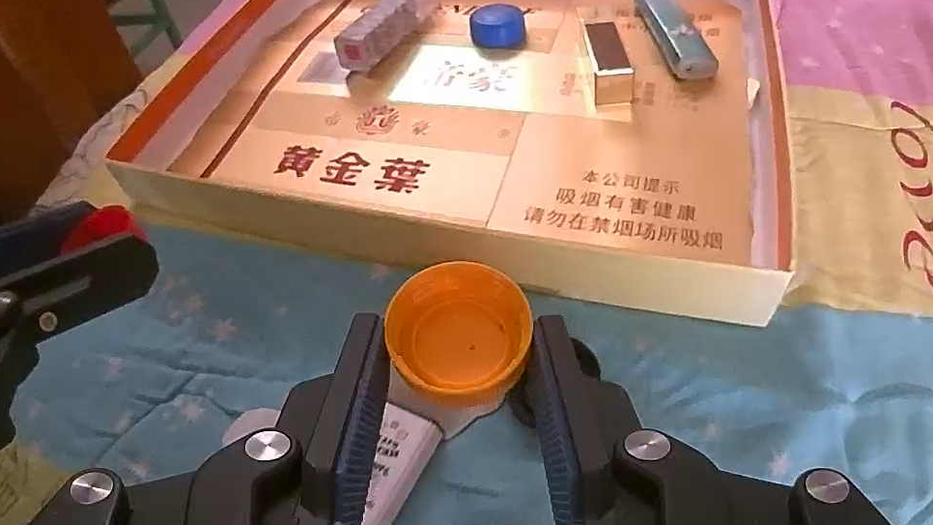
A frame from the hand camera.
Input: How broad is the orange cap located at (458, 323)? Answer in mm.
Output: roughly 30 mm
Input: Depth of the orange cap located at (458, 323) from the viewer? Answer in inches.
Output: 4.8 in, roughly.
